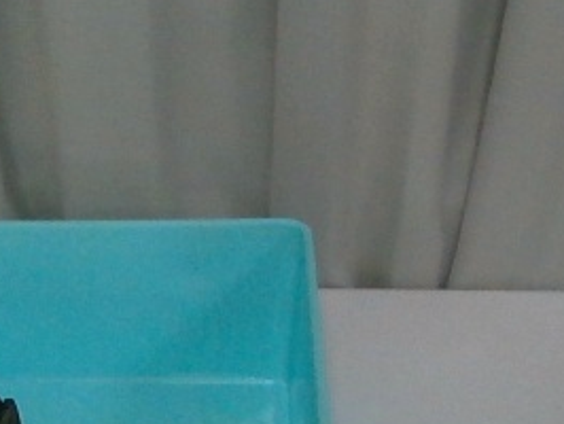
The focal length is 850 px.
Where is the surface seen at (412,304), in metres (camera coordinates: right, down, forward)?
(0.085, 0.060, 0.552)

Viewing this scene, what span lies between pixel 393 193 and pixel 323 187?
0.143 feet

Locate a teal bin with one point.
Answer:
[304, 342]

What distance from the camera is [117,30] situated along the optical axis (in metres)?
0.447

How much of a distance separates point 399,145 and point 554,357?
16.1cm

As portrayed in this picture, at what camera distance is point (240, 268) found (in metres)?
0.441

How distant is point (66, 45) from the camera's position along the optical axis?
45.0 centimetres

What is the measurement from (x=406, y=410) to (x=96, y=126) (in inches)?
9.22

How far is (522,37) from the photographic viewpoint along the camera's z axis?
1.490 ft

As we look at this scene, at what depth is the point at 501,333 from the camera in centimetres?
53.2

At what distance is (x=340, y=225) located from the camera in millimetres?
523

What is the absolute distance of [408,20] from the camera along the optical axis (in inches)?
17.69

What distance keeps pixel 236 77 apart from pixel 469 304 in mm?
218

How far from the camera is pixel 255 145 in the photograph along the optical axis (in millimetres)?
492

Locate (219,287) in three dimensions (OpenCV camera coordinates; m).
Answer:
(-0.033, 0.040, 0.446)
